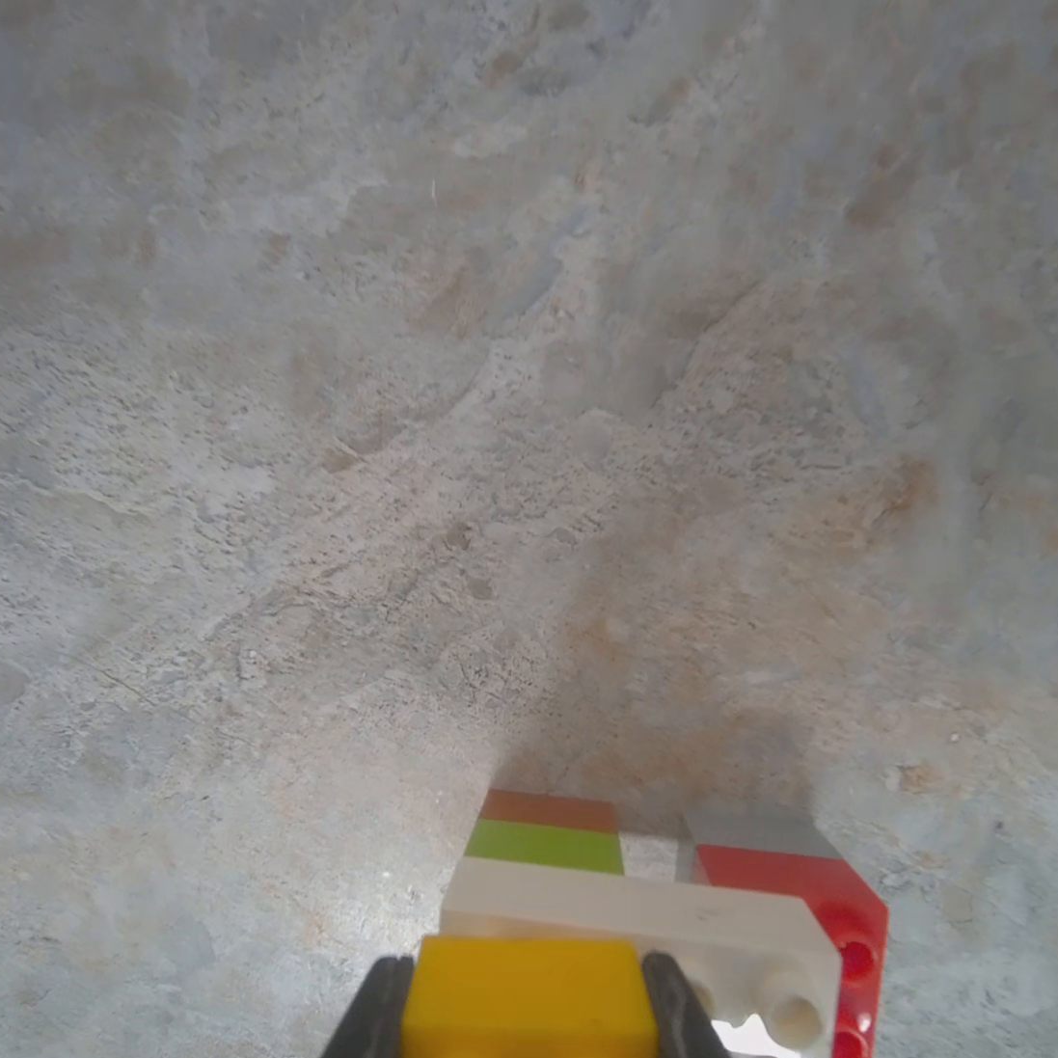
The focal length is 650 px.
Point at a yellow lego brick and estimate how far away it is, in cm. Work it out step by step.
Pixel: (525, 1026)
Edge pixels: (401, 1046), (656, 1049)
Size in pixels = √((656 − 401)² + (1049 − 1046)²) = 255 px
Actual size ≈ 2.9 cm
Distance = focal length × actual size / size in pixels = 650 × 2.9 / 255 = 7.4 cm
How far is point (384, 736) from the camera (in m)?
0.167
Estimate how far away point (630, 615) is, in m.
0.159
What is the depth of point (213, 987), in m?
0.177
